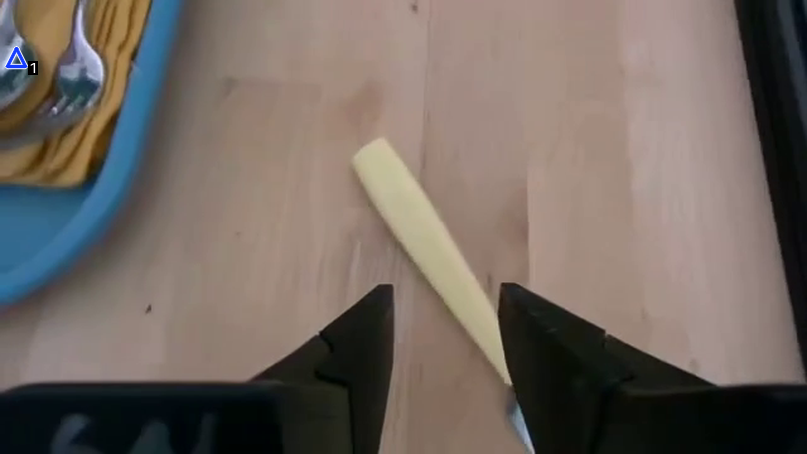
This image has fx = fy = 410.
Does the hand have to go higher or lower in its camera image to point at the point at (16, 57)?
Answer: up
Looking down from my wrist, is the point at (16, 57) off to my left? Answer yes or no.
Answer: yes
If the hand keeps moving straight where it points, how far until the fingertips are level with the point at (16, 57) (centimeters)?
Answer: 8.1
